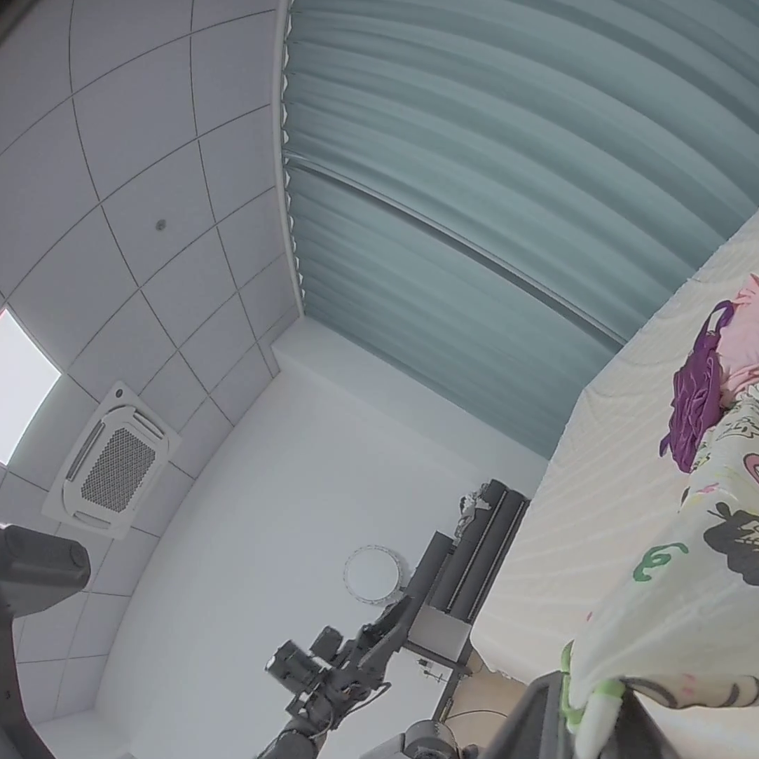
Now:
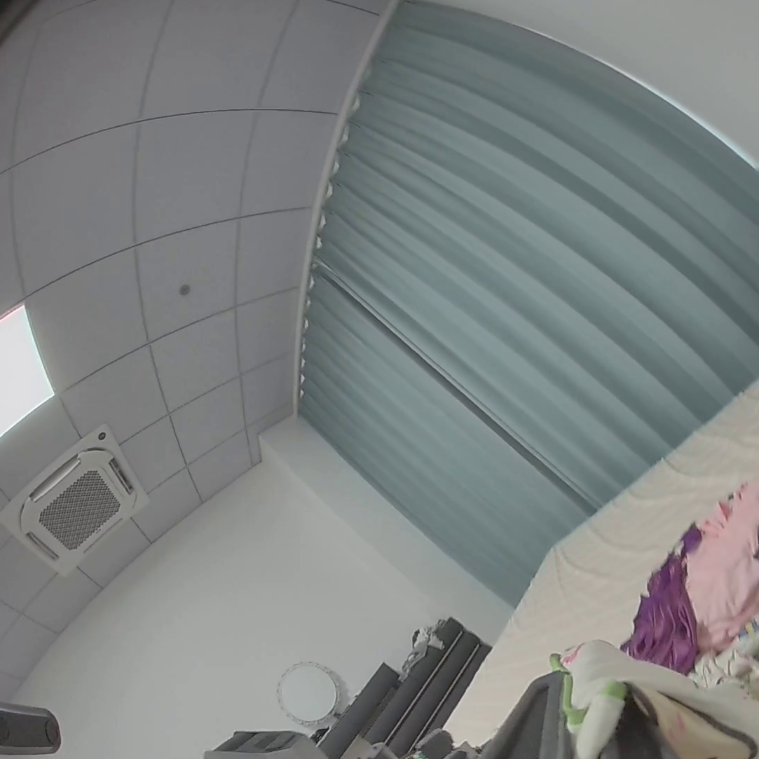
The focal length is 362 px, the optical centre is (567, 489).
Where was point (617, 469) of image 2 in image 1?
[642, 303]
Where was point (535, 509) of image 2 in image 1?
[562, 359]
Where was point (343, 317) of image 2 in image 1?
[330, 203]
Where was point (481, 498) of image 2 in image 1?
[505, 355]
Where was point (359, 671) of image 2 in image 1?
[415, 546]
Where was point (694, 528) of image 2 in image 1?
[726, 303]
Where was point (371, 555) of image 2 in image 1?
[407, 434]
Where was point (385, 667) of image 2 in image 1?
[438, 536]
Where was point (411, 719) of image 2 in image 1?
[469, 580]
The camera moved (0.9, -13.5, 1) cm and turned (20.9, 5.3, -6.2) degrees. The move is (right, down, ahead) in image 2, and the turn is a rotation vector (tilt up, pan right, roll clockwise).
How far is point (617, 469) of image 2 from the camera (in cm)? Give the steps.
Same point in image 1: (642, 303)
Lens distortion: too large to triangulate
Depth ~ 194.8 cm
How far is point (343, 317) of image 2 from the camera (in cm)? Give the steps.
Same point in image 1: (330, 203)
Lens distortion: too large to triangulate
Depth ~ 210.6 cm
